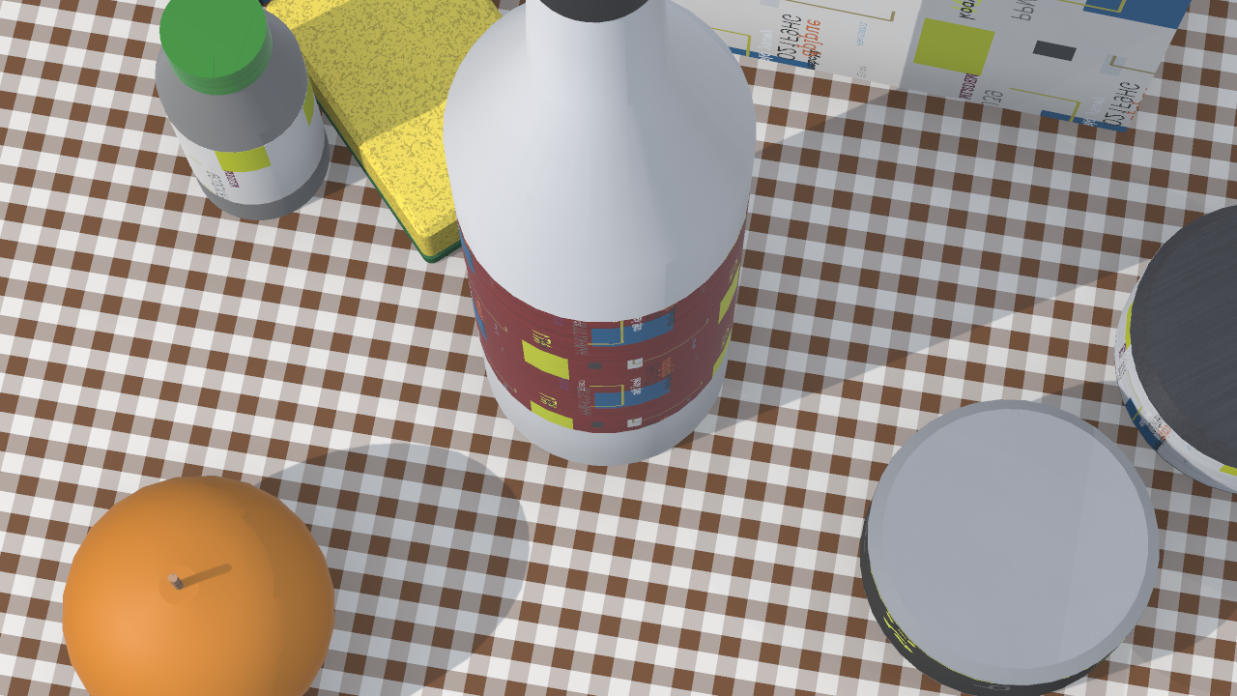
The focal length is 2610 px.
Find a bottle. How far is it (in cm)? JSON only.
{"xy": [242, 106], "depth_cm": 74.7}
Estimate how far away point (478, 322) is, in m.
0.738
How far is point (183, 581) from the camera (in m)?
0.718
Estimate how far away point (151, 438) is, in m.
0.803
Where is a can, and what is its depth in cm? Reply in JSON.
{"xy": [1008, 548], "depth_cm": 75.6}
